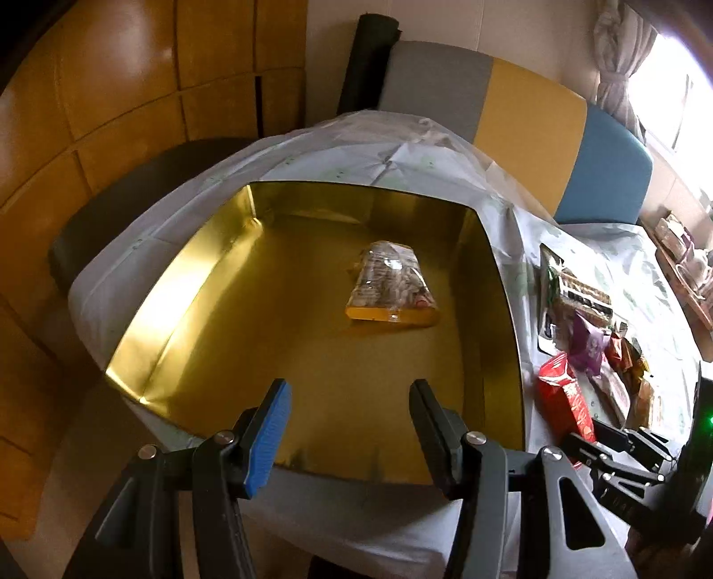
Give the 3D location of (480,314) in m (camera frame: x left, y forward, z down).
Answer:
(-0.118, 0.230, 0.003)

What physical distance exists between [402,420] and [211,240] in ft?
0.810

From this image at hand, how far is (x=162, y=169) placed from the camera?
473 millimetres

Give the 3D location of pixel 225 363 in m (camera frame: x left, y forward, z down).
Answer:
(0.100, 0.202, 0.042)

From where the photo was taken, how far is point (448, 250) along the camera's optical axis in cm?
30.0

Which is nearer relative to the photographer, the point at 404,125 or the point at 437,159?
the point at 437,159

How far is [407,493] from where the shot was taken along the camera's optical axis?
14.9 centimetres

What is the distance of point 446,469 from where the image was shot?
6.6 cm

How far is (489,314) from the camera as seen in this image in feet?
0.693

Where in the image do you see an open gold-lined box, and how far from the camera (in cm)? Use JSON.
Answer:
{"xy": [178, 311], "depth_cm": 21.8}

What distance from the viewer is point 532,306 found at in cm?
25.6

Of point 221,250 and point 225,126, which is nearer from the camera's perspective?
point 221,250

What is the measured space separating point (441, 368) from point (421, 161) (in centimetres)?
45.2

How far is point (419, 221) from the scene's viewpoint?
298mm

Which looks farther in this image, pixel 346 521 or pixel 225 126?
pixel 225 126

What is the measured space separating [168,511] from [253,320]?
0.629ft

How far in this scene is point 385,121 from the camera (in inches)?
28.17

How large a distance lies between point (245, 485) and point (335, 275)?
22.1cm
